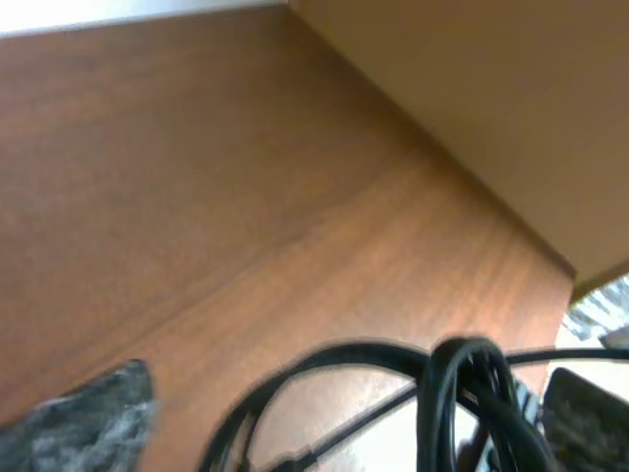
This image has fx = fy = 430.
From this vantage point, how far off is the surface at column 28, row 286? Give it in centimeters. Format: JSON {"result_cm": 39.9}
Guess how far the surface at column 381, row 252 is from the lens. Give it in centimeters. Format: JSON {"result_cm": 59.3}
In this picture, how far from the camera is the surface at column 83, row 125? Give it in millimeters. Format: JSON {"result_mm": 521}
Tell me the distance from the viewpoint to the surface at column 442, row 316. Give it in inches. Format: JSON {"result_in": 22.4}
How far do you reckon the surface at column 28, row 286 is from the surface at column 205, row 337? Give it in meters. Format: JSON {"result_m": 0.158}
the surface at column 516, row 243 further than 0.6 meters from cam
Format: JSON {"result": true}
